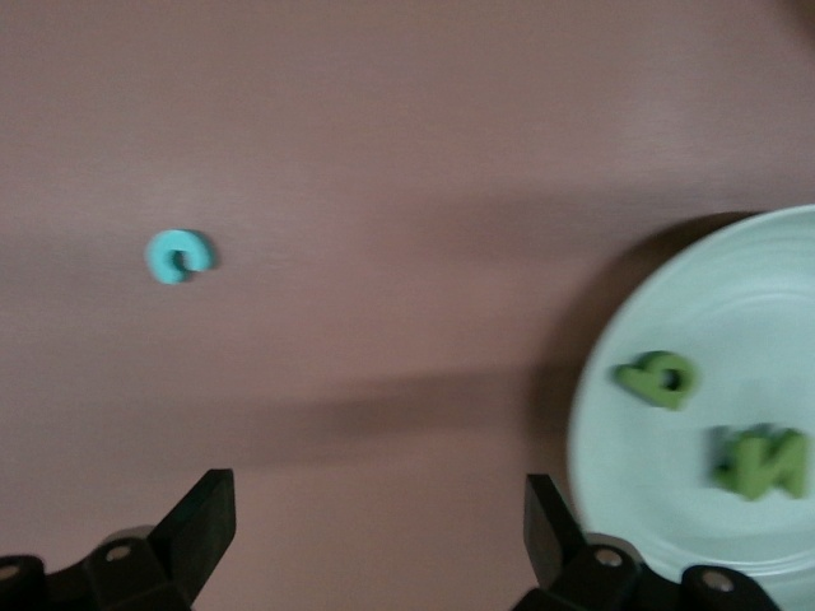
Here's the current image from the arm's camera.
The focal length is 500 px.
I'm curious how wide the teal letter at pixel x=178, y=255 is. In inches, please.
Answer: 1.1 inches
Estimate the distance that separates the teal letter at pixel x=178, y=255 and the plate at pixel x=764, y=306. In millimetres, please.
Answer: 269 millimetres
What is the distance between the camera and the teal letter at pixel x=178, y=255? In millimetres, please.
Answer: 225 millimetres
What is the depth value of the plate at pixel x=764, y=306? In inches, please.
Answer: 8.8 inches
